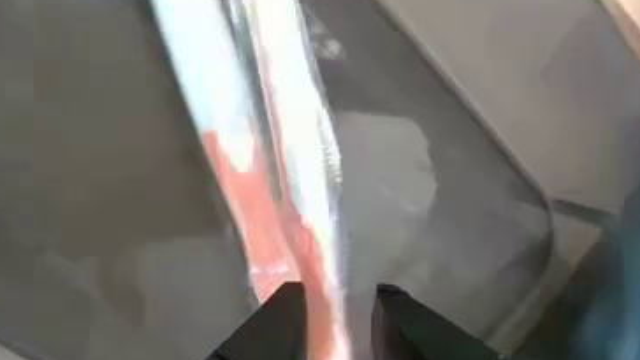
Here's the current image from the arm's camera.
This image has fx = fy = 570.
### Is the orange-white toothbrush at (x=250, y=155) more distant from the camera than 6 centimeters?
[A] No [B] Yes
B

### Is the surface at (x=130, y=199) more distant from the camera than 5 centimeters?
[A] No [B] Yes
B

### Is the surface at (x=48, y=220) more distant from the camera than 6 centimeters?
[A] Yes [B] No
A

### Is the surface at (x=593, y=183) more distant from the camera than 40 centimeters?
[A] No [B] Yes
A

### Is the surface at (x=13, y=236) more distant from the camera than 5.1 centimeters?
[A] No [B] Yes
B

### Is the surface at (x=16, y=194) more distant from the camera than 6 centimeters?
[A] No [B] Yes
B

